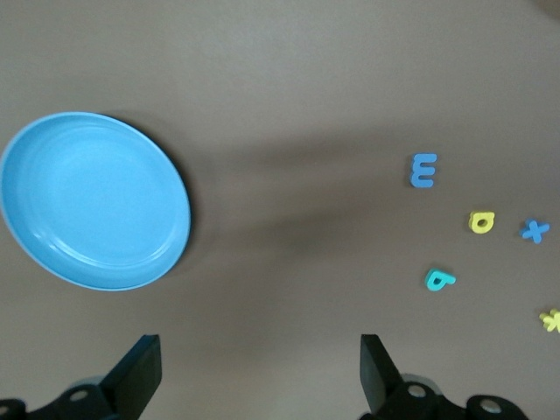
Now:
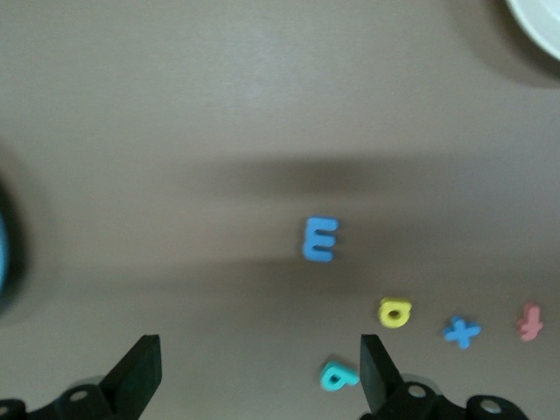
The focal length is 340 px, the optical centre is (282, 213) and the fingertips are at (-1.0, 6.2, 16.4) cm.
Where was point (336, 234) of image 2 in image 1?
[436, 165]
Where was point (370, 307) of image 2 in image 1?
[462, 220]
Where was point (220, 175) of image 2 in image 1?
[338, 137]
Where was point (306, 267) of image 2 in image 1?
[413, 193]
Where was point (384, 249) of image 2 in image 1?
[472, 172]
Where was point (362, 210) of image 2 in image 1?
[455, 143]
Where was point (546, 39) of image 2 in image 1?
out of view
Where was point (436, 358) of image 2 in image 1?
[515, 254]
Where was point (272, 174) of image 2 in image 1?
[384, 125]
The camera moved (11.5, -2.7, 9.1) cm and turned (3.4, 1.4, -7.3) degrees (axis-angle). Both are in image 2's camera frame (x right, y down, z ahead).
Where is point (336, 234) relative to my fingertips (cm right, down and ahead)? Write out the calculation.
In image 1: (436, 165)
Lens distortion: small
With the camera's turn undone = (436, 165) rotated by (-3.4, -1.4, 7.3) degrees = (429, 205)
Disparity in x = 429 − 336 = 93 px
Pixels from centre = 429 − 282 = 147 px
Depth = (focal length × move right − pixels from centre × move ahead) / disparity = (340 × 11.5 − 147 × 9.1) / 93 = (3910 − 1337.7) / 93 = 2572.3 / 93 = 27.7 cm
Right of the camera = (x − centre x) × depth / focal length = (336 − 282) × 27.7 / 340 = 4.4 cm
Down from the camera = (y − centre y) × depth / focal length = (234 − 213) × 27.7 / 340 = 1.7 cm
From the fingertips = (right, down, depth) − fingertips = (4.4, 1.7, 27.7) − (-1.0, 6.2, 16.4) = (5.4, -4.5, 11.3) cm
Between the fingers? no
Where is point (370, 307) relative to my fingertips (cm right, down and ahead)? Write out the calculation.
In image 1: (462, 220)
Lens distortion: small
With the camera's turn undone = (462, 220) rotated by (-3.4, -1.4, 7.3) degrees = (449, 262)
Disparity in x = 449 − 370 = 79 px
Pixels from centre = 449 − 282 = 167 px
Depth = (focal length × move right − pixels from centre × move ahead) / disparity = (340 × 11.5 − 167 × 9.1) / 79 = (3910 − 1519.7) / 79 = 2390.3 / 79 = 30.3 cm
Right of the camera = (x − centre x) × depth / focal length = (370 − 282) × 30.3 / 340 = 7.8 cm
Down from the camera = (y − centre y) × depth / focal length = (307 − 213) × 30.3 / 340 = 8.4 cm
From the fingertips = (right, down, depth) − fingertips = (7.8, 8.4, 30.3) − (-1.0, 6.2, 16.4) = (8.8, 2.2, 13.9) cm
Between the fingers? no
